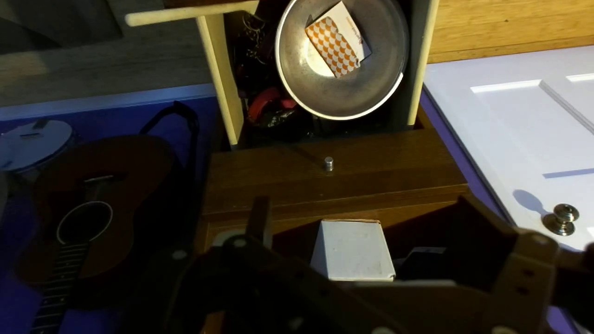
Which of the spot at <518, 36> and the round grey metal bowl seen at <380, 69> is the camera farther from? The spot at <518, 36>
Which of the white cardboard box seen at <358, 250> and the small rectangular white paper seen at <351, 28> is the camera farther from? The small rectangular white paper
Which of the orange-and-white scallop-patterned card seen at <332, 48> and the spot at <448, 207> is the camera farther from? The orange-and-white scallop-patterned card seen at <332, 48>
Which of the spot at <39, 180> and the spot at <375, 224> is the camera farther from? The spot at <39, 180>
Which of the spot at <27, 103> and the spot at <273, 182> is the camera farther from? The spot at <27, 103>
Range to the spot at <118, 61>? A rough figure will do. About 141 cm
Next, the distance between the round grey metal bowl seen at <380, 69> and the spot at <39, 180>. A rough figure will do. About 90 cm
